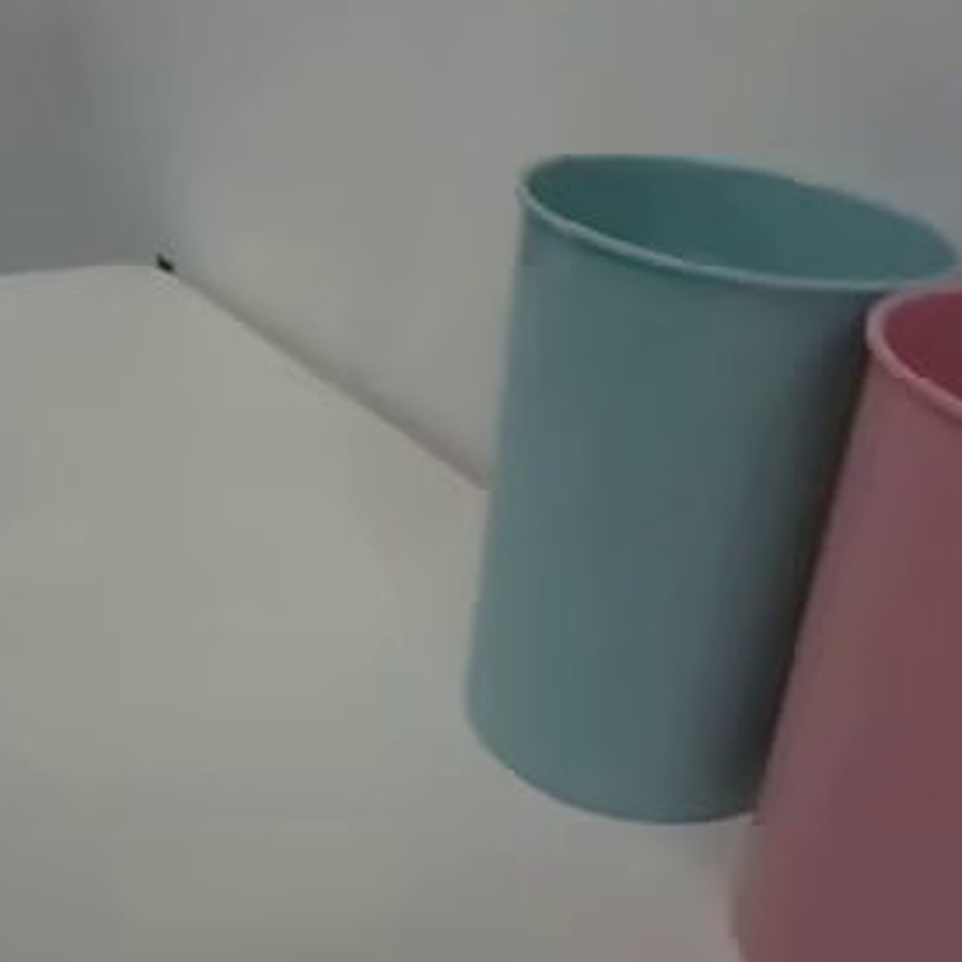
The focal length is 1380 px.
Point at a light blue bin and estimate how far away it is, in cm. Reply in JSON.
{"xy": [673, 501], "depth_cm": 47.6}
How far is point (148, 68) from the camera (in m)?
0.961
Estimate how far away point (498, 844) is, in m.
0.515
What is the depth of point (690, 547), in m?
0.484
